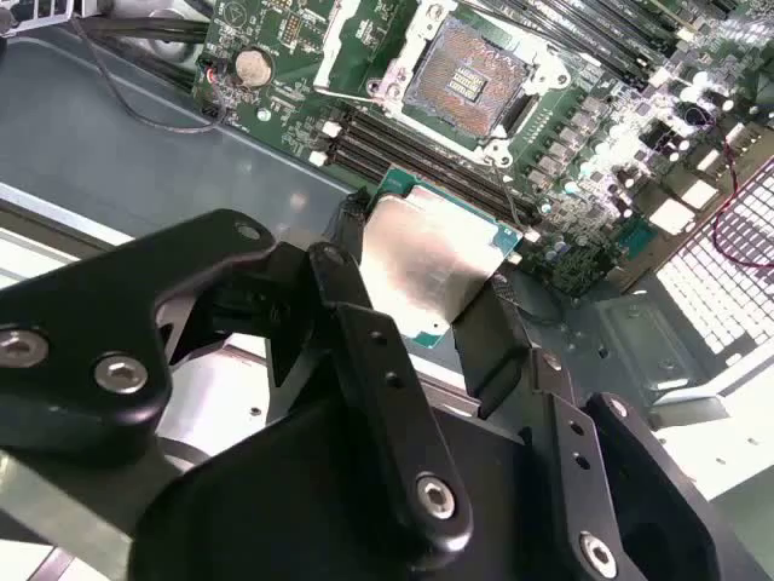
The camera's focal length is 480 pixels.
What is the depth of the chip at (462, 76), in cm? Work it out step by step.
Physical size ~ 6.0 cm
Endpoints: (424, 58), (515, 103)
Size in the image = sqrt((515 - 424)**2 + (103 - 58)**2) = 102 px
Depth = focal length * physical size / size in the image = 480 * 6.0 / 102 = 28.2 cm
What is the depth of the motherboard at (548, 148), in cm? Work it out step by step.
Physical size ~ 28.4 cm
Endpoints: (276, 148), (746, 148)
Size in the image = 746 - 276 = 470 px
Depth = focal length * physical size / size in the image = 480 * 28.4 / 470 = 29.0 cm
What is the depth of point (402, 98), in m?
0.281
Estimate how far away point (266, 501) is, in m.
0.062
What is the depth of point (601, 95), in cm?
28.0
